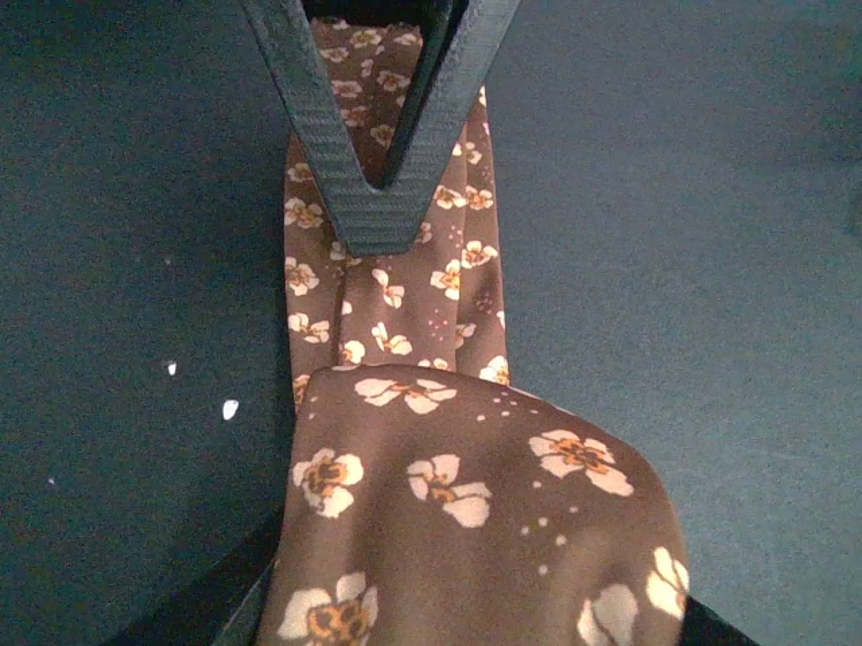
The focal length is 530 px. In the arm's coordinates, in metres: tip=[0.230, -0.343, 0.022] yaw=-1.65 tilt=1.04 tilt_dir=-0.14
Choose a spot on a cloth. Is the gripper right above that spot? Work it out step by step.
Cloth: at (472, 512)
Where the gripper would land: (435, 509)
Offset right in the picture: about 0.001 m
Offset up in the picture: about -0.009 m
Picture right, in the arm's axes = (cos(yaw), sin(yaw)) = (cos(-1.65), sin(-1.65)) = (-0.079, -0.997)
Picture up, in the arm's axes = (-sin(yaw), cos(yaw)) = (0.997, -0.079)
Move = offset right * picture right + offset up * picture up = 0.001 * (-0.079, -0.997) + (-0.009) * (0.997, -0.079) = (-0.009, 0.000) m
New position = tip + move = (0.230, -0.343) + (-0.009, 0.000) = (0.221, -0.343) m
Distance to move = sqrt((-0.009)^2 + 0.000^2) = 0.009 m
Lined up (within 0.02 m)? 0.009 < 0.02, so yes
